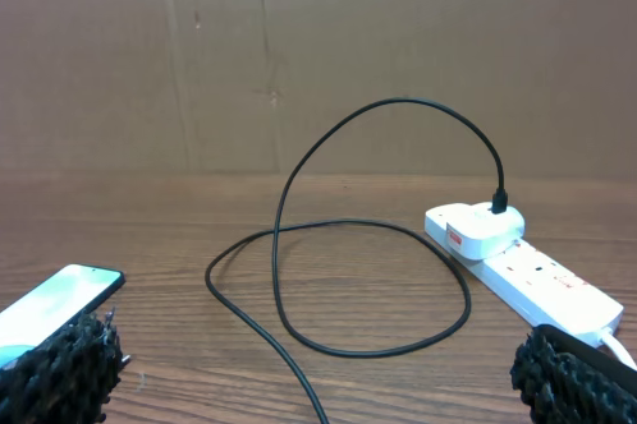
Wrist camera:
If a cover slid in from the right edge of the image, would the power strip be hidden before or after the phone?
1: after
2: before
2

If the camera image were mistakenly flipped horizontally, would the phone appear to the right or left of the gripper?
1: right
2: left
1

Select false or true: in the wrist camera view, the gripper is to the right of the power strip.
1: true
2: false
2

